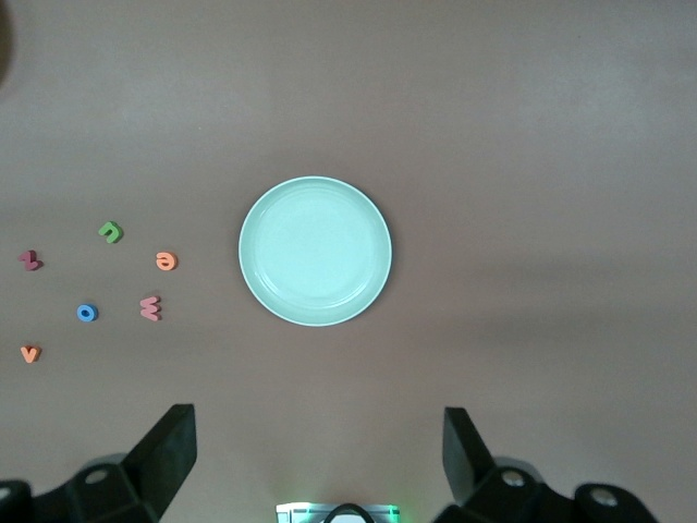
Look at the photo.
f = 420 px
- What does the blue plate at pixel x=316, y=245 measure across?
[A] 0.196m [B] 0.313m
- [A] 0.196m
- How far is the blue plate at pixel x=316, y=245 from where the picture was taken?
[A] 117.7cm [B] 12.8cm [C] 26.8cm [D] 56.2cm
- [D] 56.2cm
